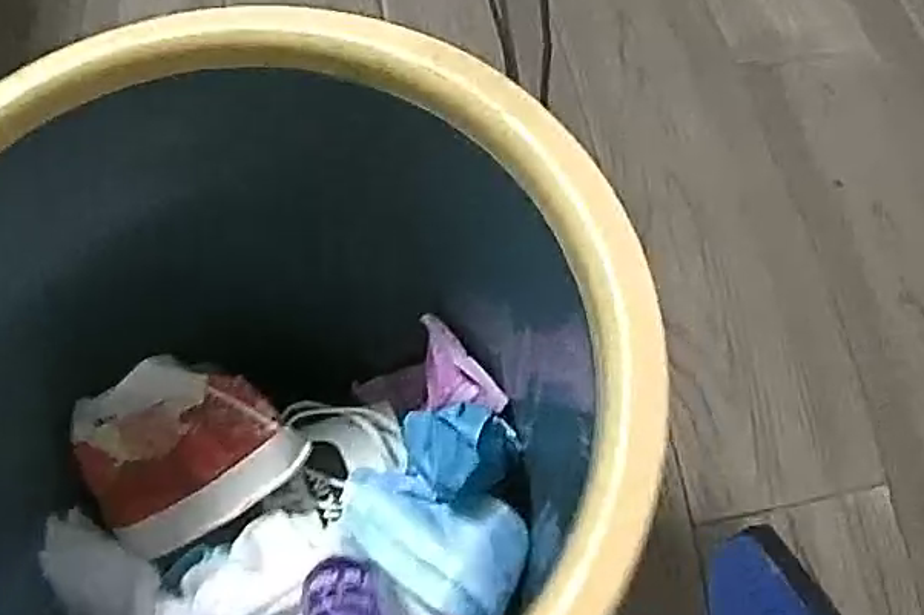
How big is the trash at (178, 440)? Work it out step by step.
Physical size ≈ 7.6 cm
Edges: (133, 369), (229, 520)
Apparent size = √((229 - 133)² + (520 - 369)²) = 179 px
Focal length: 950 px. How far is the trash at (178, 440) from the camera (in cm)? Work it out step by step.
Distance from the camera = focal length · physical size / apparent size = 950 · 7.6 / 179 = 40.3 cm
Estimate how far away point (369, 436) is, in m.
0.413
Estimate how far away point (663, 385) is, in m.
0.218
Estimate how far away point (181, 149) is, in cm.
33.4
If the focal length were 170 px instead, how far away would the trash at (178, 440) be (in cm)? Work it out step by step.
Distance from the camera = focal length · physical size / apparent size = 170 · 7.6 / 179 = 7.2 cm
